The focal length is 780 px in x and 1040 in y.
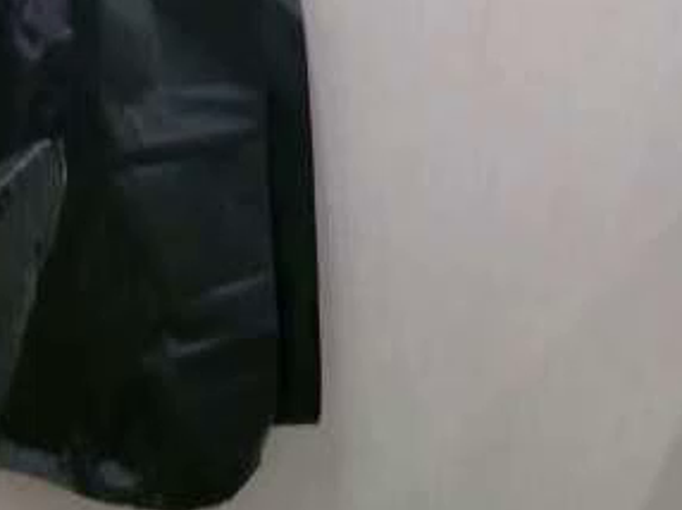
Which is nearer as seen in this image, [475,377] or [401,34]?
[401,34]

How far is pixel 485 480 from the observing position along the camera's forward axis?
61.6cm

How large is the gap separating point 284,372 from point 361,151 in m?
0.123

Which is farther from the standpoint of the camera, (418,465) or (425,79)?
(418,465)

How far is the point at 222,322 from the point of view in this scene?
0.479 m

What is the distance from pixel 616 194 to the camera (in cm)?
54.0

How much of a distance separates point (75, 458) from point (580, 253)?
357 millimetres

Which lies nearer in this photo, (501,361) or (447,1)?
(447,1)

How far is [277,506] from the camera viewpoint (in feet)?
2.030

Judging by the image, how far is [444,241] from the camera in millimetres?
547

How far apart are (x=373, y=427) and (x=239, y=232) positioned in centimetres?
18.3

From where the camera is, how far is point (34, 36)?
0.423 meters

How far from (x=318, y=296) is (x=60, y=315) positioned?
16.4 centimetres

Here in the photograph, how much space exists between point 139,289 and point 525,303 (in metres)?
0.274

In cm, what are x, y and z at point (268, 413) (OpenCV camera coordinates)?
(-4.8, 7.6, 51.1)

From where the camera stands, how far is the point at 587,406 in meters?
0.597

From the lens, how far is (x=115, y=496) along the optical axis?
50.8 cm

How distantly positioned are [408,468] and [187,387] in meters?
0.206

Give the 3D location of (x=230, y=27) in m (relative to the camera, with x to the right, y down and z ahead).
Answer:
(-0.068, -0.104, 0.461)

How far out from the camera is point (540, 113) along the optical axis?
51.8 cm

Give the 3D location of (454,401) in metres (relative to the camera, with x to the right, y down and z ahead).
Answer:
(0.083, 0.080, 0.591)
